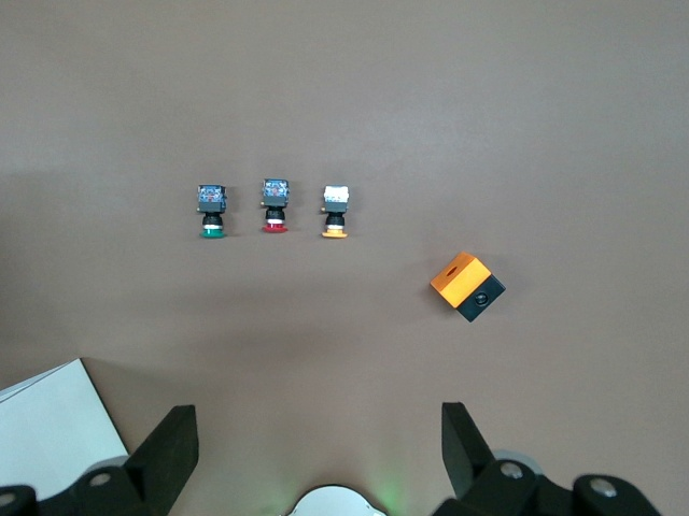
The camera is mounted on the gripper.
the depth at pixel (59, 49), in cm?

61.6 cm.

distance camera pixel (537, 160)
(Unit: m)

0.638 m.

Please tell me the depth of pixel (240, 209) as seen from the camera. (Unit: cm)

65.1 cm.

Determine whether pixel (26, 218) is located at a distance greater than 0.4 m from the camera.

Yes.

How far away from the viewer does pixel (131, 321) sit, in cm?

67.5 cm.

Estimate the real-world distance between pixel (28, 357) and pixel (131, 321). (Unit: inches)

7.3 in.

